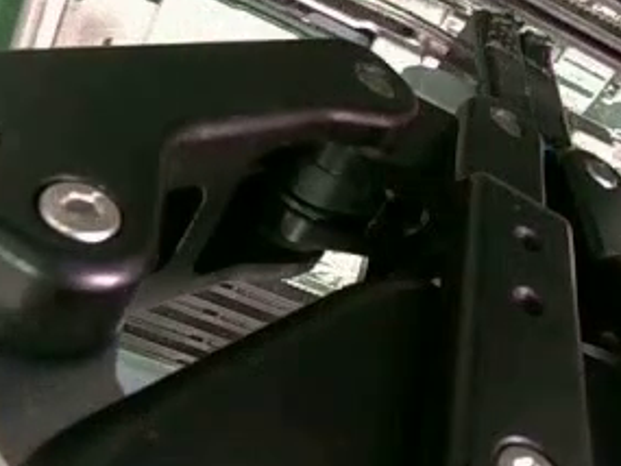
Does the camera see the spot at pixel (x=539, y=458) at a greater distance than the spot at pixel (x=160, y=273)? no
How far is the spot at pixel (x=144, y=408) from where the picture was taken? approximately 6.9 centimetres
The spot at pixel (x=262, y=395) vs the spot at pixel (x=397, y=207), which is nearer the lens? the spot at pixel (x=262, y=395)
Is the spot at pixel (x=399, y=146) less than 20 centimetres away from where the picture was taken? yes
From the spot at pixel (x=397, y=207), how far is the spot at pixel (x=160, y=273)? approximately 3.4 centimetres
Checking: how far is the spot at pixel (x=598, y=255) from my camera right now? approximately 10.8 centimetres
